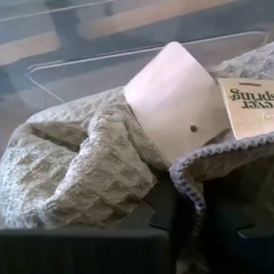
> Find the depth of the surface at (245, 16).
about 20.9 cm
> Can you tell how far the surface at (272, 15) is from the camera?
about 20.7 cm
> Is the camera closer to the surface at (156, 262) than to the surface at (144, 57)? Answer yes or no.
yes
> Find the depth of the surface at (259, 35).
about 21.2 cm
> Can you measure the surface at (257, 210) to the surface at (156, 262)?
about 4.3 cm
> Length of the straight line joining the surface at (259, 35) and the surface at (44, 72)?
about 20.1 cm
